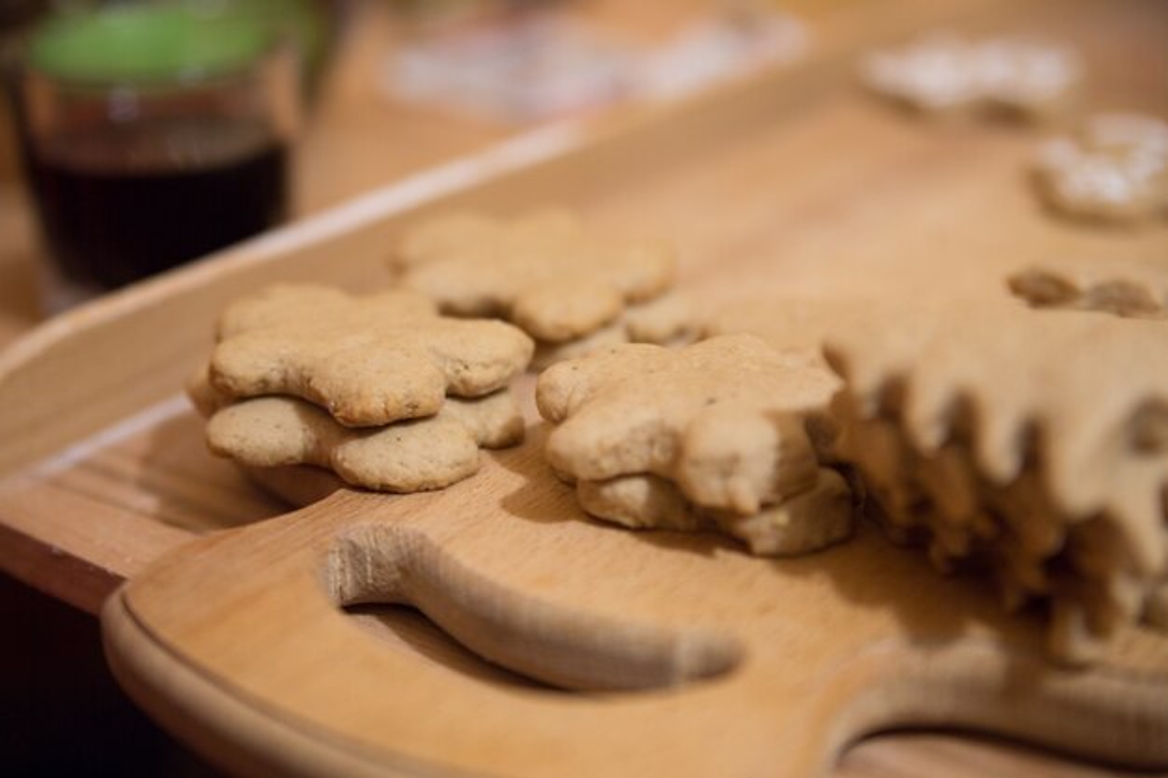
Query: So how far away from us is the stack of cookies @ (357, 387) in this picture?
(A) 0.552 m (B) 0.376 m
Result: (B)
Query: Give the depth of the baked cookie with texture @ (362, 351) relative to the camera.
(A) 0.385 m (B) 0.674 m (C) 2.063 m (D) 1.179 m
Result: (A)
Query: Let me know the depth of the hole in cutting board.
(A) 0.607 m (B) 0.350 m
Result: (B)
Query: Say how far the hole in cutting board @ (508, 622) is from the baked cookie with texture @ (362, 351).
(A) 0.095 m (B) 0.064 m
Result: (B)
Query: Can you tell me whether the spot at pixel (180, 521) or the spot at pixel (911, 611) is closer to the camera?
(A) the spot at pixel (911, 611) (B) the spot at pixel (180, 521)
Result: (A)
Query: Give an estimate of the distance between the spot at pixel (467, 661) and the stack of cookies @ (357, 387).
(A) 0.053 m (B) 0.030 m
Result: (A)
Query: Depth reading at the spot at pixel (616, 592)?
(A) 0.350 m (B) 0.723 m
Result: (A)
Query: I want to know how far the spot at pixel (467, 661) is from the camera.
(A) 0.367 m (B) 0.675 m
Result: (A)
